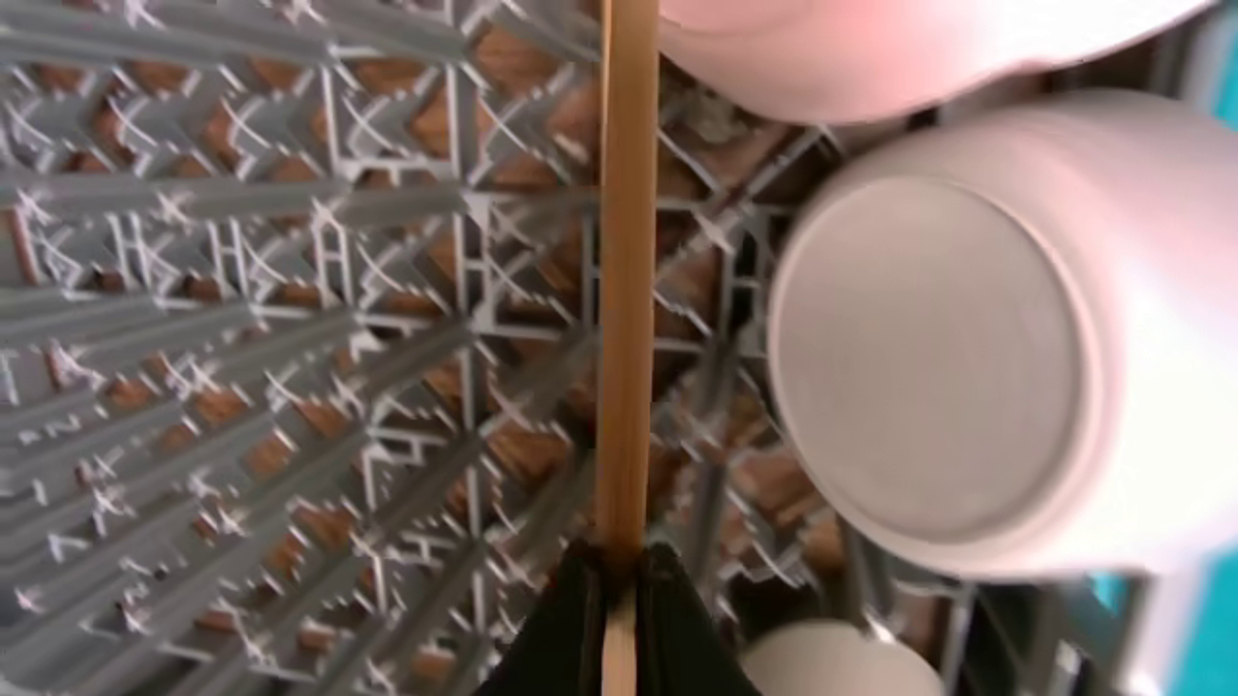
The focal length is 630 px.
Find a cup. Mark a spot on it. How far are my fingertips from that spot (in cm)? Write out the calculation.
Where the fingertips would meet: pixel (615, 572), depth ≈ 9.5 cm
Cup: pixel (1002, 296), depth ≈ 11.6 cm
Ahead = object depth − fingertip depth = 11.6 − 9.5 = 2.1 cm
Right of the fingertips ≈ 7.2 cm
Down from the fingertips ≈ -4.4 cm
Total distance = √(ahead² + right² + down²) = √(2.1² + 7.2² + (-4.4)²) = 8.7 cm
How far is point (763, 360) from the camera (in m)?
0.231
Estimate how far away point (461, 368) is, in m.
0.263
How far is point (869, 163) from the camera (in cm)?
14.3
